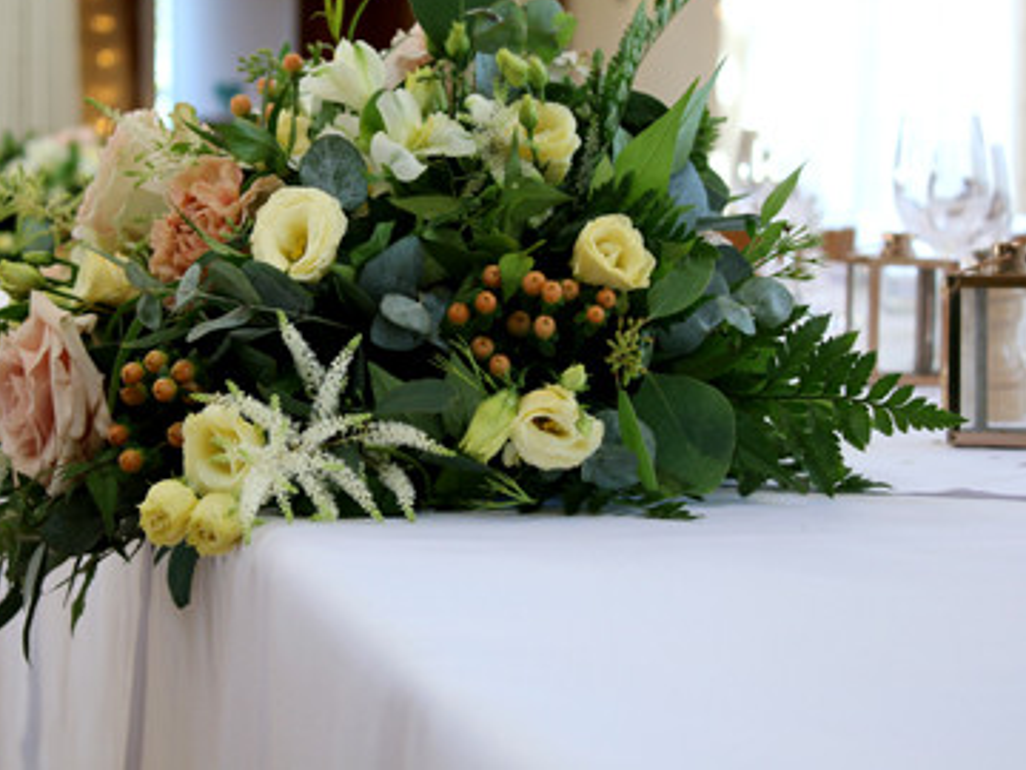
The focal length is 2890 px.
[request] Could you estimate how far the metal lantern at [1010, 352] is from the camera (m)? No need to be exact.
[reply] 1.8 metres.
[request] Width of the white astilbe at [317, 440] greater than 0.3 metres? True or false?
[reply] False.
